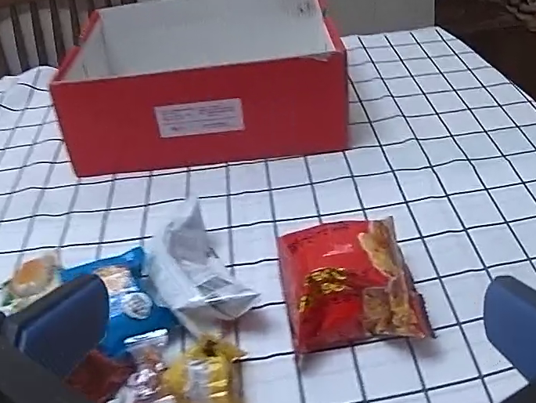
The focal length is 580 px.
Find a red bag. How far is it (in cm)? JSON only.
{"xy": [350, 286], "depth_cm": 36.3}
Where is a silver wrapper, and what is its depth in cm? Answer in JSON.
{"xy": [194, 267], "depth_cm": 41.7}
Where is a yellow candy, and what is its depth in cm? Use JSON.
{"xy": [204, 379], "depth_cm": 31.8}
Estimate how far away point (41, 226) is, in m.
0.502
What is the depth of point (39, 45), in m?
1.366
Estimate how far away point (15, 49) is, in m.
1.361
